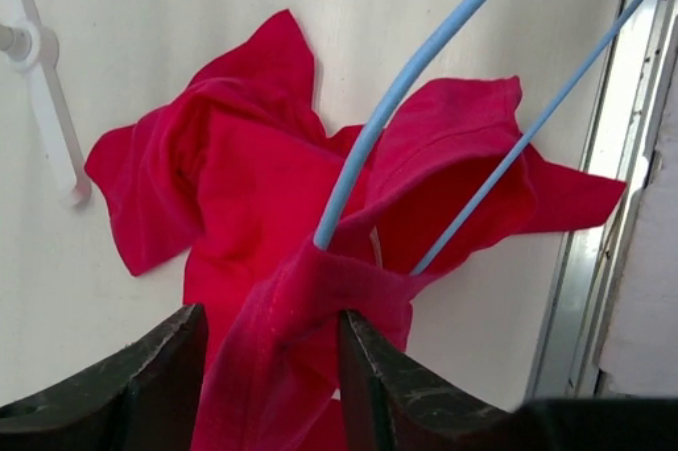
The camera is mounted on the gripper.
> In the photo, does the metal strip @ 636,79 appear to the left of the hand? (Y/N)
N
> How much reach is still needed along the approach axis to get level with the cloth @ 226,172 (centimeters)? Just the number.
22.8
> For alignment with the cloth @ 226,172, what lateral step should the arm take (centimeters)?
left 4.5
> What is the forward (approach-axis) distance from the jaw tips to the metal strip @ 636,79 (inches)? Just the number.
10.0
